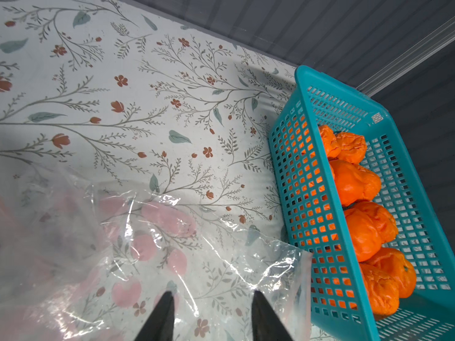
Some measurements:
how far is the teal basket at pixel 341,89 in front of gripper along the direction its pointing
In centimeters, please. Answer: 29.8 cm.
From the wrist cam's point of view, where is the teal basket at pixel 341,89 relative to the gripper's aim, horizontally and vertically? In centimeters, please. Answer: Adjust 20.8 cm to the right and 6.4 cm up.
